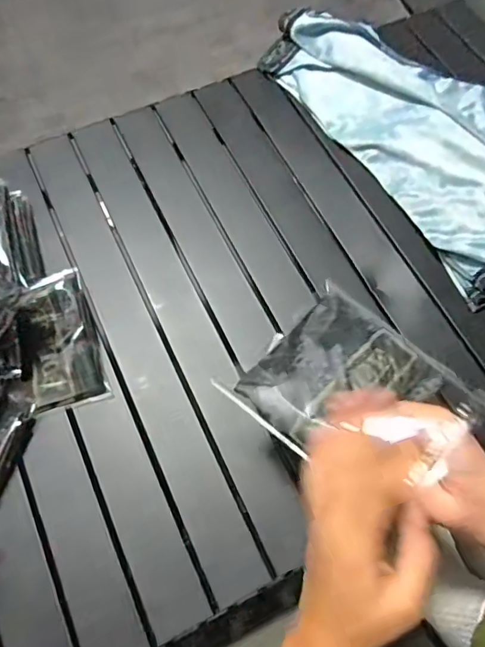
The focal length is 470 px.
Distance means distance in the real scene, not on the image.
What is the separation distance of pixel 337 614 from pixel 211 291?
0.357 m

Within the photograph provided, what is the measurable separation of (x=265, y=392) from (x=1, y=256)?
0.327m

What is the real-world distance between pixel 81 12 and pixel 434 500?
1675mm

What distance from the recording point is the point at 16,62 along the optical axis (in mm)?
1392

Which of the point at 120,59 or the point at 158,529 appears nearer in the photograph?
the point at 158,529

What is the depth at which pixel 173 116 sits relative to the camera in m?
0.647

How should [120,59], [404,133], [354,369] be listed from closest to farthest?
[354,369] < [404,133] < [120,59]

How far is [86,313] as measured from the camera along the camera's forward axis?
1.685 ft

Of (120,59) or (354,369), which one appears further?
(120,59)

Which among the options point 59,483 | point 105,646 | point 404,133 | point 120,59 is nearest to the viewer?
point 105,646

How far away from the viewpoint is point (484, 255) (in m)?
0.509

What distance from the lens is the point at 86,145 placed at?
2.075ft

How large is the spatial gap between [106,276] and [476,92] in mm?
564

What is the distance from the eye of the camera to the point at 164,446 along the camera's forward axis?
18.45 inches

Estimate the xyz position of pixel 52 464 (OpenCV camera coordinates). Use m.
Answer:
(-0.185, 0.138, 0.470)

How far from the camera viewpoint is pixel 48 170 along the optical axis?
61.7 cm

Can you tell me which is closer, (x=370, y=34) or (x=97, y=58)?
(x=370, y=34)

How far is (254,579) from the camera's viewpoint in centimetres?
42.7

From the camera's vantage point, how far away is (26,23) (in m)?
1.473

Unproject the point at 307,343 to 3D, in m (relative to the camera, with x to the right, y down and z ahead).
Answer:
(0.054, 0.016, 0.387)

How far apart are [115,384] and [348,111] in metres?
0.462

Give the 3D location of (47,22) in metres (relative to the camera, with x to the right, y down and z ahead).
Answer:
(-0.583, -0.908, 1.460)

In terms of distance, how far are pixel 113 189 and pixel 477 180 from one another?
0.446m
